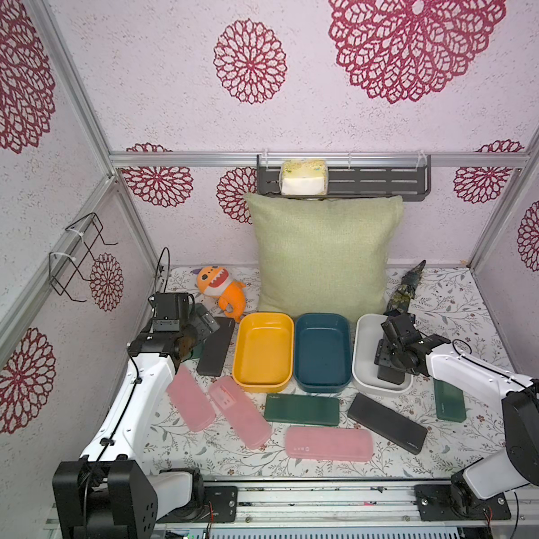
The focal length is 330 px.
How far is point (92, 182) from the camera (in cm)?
90.3
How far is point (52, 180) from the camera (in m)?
0.75
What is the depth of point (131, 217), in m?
1.07
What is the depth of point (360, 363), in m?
0.99
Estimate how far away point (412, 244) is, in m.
1.23
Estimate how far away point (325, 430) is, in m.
0.87
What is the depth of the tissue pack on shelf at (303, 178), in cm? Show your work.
Real size ≈ 10.4 cm
Edge pixels: (303, 159), (303, 196)
Apparent size = 196 - 159 = 37 px
Depth = focal length × real size / apparent size = 330 × 10.4 / 37 = 92.8 cm
